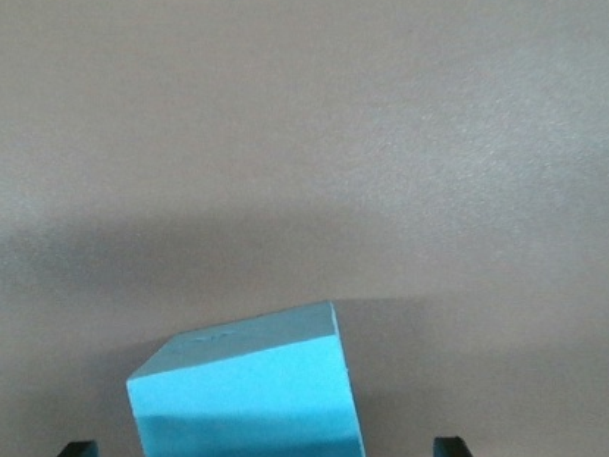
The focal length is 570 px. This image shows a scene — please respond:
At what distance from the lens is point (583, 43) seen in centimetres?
20.7

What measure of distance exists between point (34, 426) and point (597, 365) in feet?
0.71

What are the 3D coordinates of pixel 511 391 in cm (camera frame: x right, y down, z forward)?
(7.8, 6.2, 21.3)

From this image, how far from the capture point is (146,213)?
0.693 feet

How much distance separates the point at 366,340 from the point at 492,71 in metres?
0.11

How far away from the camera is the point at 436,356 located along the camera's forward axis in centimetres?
21.3

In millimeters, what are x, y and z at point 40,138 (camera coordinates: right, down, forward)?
(-98, -33, 210)

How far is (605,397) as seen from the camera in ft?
0.70

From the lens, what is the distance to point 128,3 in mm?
208

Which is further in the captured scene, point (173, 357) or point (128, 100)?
point (128, 100)

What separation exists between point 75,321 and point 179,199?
61mm

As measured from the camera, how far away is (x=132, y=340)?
213 mm

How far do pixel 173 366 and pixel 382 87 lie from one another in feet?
0.40

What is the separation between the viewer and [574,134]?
0.684 feet

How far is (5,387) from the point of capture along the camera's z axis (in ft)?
0.70

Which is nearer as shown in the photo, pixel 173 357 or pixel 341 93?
pixel 173 357
